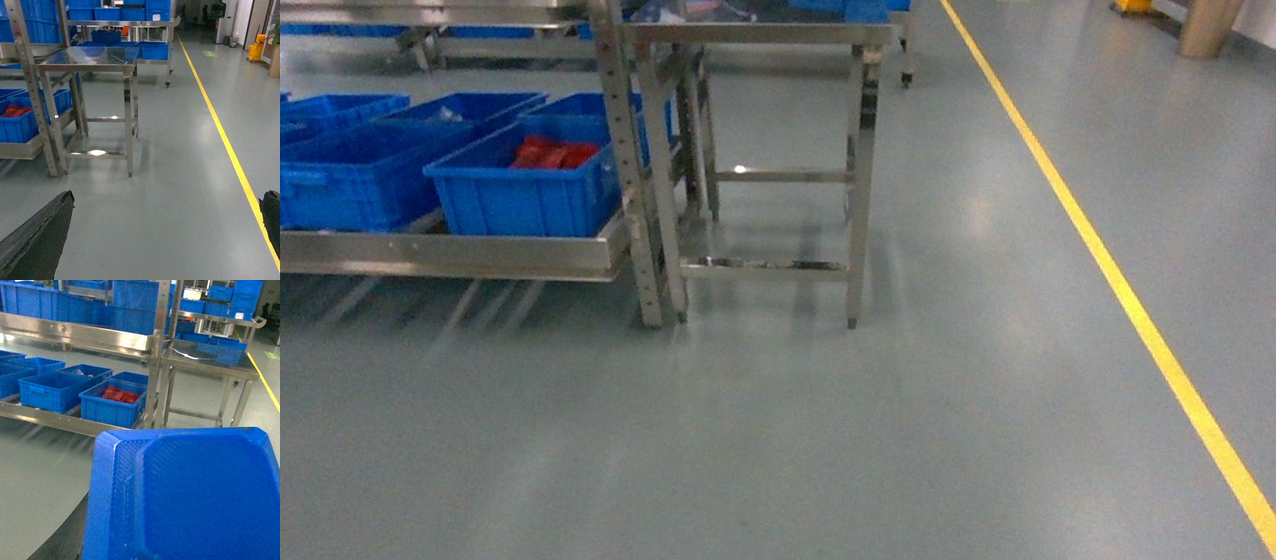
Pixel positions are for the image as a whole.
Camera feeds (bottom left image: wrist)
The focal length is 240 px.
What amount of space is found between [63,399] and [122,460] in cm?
156.0

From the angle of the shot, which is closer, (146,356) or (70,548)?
(70,548)

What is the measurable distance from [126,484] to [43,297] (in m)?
1.427

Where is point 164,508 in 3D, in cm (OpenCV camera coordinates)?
(0.7, 2.4, 6.2)

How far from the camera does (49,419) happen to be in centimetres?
151.7

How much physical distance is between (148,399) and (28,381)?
2.727 feet

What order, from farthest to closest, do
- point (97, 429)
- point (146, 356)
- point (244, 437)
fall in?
point (97, 429), point (146, 356), point (244, 437)

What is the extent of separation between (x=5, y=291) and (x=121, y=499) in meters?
1.565

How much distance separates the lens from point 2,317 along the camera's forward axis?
4.127 ft

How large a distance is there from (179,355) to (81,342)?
1.850ft

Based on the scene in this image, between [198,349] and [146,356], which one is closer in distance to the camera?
[146,356]

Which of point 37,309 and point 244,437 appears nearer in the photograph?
point 244,437

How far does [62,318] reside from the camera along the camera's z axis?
4.337ft

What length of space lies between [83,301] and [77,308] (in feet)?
0.249

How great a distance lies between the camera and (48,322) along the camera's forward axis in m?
1.211

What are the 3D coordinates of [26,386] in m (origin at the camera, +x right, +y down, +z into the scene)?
(-0.719, -0.213, 1.536)

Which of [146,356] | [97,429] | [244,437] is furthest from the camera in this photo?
[97,429]

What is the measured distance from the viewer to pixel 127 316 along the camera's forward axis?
5.212 ft

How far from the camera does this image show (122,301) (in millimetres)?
1570

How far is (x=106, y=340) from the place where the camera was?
3.873 feet

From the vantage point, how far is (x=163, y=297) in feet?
3.733

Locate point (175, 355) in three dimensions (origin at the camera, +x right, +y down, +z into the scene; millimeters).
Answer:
(211, -390, 1414)

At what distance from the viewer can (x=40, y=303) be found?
4.125ft
